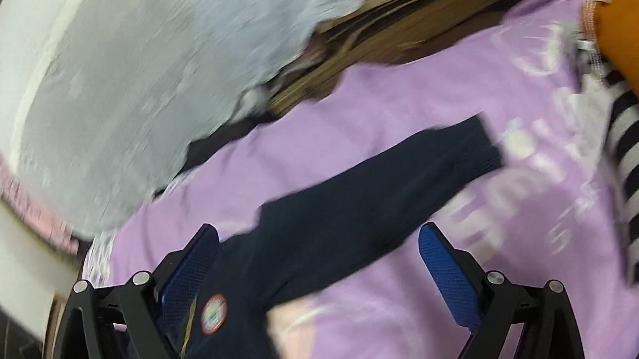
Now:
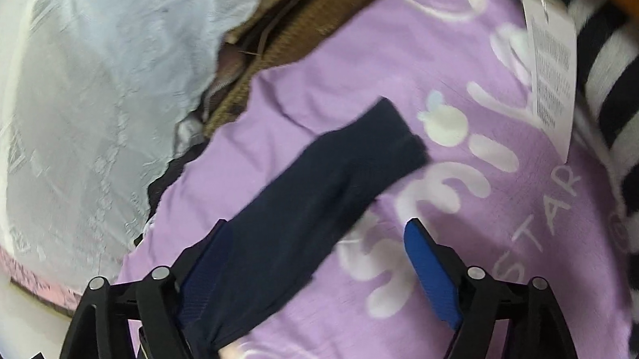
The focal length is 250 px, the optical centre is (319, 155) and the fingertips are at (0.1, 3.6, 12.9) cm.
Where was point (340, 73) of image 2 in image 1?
[443, 85]
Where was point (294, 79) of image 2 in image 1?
[397, 79]
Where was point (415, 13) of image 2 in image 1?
[504, 58]
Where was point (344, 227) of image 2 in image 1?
[440, 203]
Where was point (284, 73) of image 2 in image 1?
[386, 72]
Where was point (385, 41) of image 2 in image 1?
[481, 71]
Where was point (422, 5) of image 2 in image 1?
[509, 53]
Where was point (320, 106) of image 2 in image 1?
[426, 107]
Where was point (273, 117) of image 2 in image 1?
[376, 105]
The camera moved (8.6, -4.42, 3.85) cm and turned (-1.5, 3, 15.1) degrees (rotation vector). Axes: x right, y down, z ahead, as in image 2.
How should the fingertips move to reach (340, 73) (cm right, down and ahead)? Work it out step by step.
Same point in image 1: (443, 85)
Lens distortion: too large to triangulate
Depth by eye ~ 22.6 cm
Right of the camera ~ 1.9 cm
Down from the camera ~ -7.7 cm
Offset = (right, down, depth) - fingertips = (1.9, -7.7, 22.6) - (0.1, 3.6, 12.9) = (1.8, -11.3, 9.7) cm
Would the fingertips close on that exact spot? no
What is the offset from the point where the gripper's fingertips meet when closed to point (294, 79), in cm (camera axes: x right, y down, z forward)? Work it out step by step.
Same point in image 1: (397, 79)
Lens distortion: too large to triangulate
Depth by eye ~ 27.1 cm
Right of the camera ~ -2.8 cm
Down from the camera ~ -8.5 cm
Offset = (right, down, depth) - fingertips = (-2.8, -8.5, 27.1) - (0.1, 3.6, 12.9) = (-2.9, -12.1, 14.2) cm
Would the fingertips close on that exact spot? no
